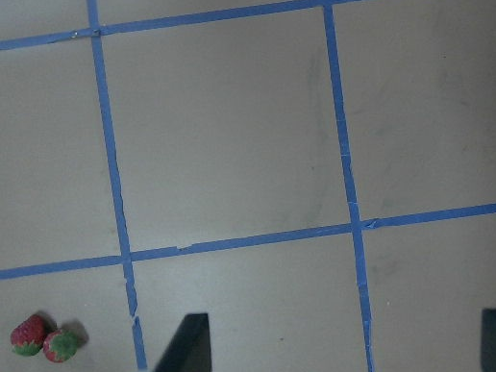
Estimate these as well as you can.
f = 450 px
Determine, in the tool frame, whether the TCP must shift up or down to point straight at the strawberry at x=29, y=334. down
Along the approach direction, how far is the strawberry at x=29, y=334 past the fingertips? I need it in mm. 271 mm
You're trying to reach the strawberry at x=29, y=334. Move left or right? left
